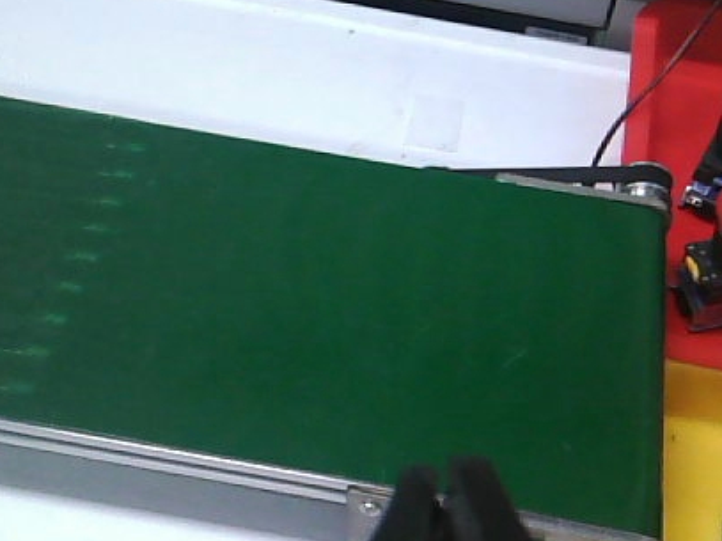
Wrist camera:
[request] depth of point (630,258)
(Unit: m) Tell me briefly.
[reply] In this image, the depth of point (630,258) is roughly 0.356 metres.
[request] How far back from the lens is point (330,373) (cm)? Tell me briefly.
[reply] Seen from the camera, point (330,373) lies at a depth of 32.7 centimetres.
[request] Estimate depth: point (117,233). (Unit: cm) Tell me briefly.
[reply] The camera is separated from point (117,233) by 36.4 centimetres.
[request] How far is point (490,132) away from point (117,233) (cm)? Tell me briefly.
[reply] The segment joining point (490,132) and point (117,233) has a length of 22.4 centimetres.
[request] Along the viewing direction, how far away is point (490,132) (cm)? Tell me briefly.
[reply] The z-distance from the camera to point (490,132) is 49.4 centimetres.
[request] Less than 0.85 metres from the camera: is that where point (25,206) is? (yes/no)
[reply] Yes.
